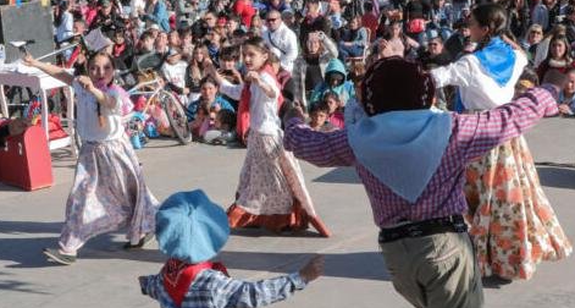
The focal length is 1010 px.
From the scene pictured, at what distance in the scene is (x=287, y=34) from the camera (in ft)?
30.3

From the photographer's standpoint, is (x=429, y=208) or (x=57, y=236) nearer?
(x=429, y=208)

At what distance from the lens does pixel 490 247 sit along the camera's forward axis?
593 cm

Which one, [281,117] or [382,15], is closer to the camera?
[281,117]

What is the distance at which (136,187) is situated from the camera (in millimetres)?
6978

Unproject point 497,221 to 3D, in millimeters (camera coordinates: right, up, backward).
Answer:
(1202, -388, -5877)

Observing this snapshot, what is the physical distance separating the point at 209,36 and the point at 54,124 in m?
3.79

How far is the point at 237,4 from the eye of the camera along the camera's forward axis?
16.6m

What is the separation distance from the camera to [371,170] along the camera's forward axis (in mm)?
3855

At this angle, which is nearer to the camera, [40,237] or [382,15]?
[40,237]

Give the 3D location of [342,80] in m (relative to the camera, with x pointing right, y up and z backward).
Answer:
(0.61, 0.82, -11.21)

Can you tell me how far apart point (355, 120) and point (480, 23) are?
6.52 ft

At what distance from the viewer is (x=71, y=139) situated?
10.6 metres

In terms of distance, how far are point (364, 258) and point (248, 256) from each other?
805 mm

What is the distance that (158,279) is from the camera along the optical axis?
389cm

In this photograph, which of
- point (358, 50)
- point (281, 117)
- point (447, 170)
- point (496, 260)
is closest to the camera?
point (447, 170)

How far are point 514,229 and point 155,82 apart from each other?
6.46m

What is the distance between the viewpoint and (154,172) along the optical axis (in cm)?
963

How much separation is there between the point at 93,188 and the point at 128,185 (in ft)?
0.81

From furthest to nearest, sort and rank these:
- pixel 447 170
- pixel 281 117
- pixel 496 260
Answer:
1. pixel 281 117
2. pixel 496 260
3. pixel 447 170

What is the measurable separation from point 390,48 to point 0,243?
5.62 meters

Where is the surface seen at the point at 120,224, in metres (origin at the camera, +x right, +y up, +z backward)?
(-1.17, -0.49, -6.99)

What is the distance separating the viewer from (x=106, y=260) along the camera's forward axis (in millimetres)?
6892
